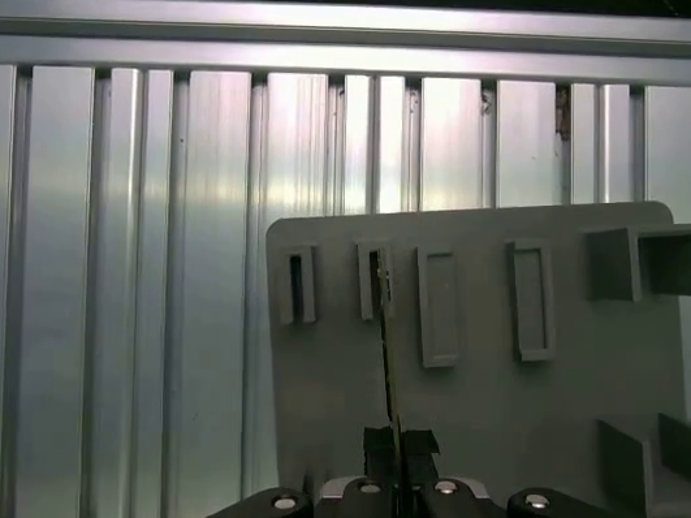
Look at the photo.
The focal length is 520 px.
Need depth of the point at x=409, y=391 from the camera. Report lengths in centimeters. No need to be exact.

25 cm.

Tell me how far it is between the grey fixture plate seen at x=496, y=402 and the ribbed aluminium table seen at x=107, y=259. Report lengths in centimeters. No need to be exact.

21 cm.

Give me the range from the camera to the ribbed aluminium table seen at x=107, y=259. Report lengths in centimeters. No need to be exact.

26 cm.

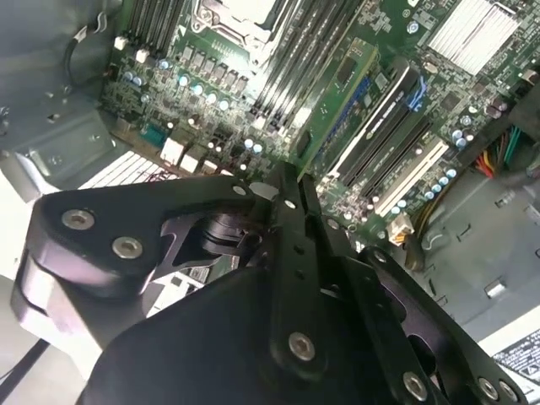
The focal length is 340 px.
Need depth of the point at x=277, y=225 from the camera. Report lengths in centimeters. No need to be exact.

10 cm.

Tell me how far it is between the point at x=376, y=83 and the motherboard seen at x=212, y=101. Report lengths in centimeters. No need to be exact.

14 cm.

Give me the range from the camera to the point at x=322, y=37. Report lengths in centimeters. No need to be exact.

26 cm.

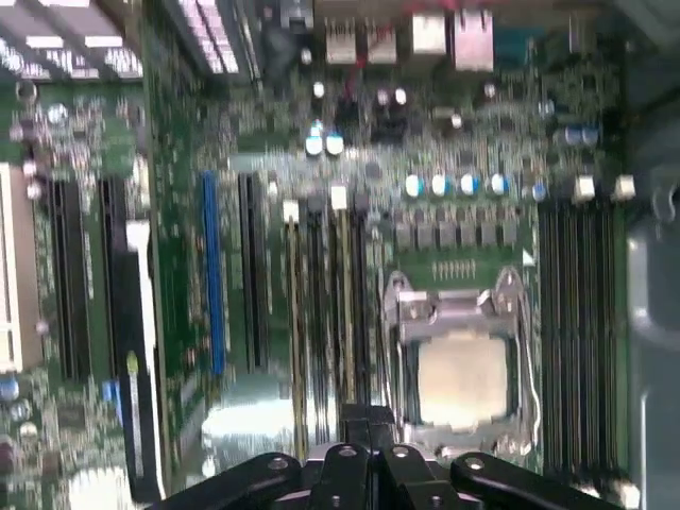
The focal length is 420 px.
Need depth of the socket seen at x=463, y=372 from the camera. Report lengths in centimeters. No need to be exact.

20 cm.

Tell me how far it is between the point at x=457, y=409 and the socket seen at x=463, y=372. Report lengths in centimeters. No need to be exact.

2 cm.

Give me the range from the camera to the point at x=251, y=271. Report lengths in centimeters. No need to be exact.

20 cm.

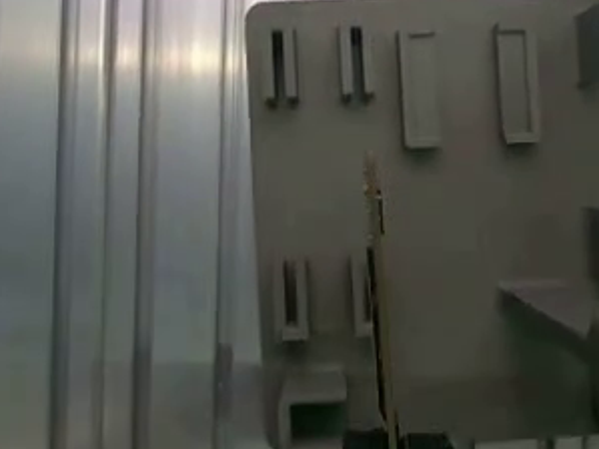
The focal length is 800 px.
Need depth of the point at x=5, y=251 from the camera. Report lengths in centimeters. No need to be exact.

39 cm.

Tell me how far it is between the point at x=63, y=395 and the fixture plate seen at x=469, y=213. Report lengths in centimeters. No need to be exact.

21 cm.

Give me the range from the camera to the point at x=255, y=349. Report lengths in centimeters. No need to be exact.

39 cm.

